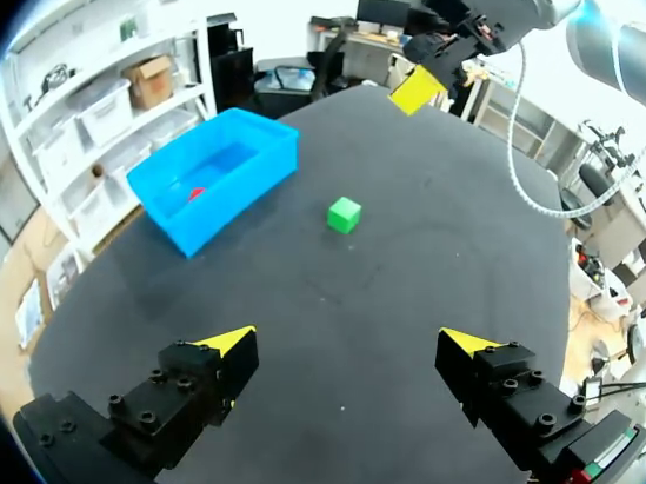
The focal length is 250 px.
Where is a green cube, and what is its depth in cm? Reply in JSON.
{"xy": [343, 217], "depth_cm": 30.1}
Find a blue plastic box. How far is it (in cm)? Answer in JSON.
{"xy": [210, 174], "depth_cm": 35.8}
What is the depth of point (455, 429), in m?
0.187
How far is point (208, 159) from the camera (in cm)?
37.8
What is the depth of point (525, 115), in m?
1.997
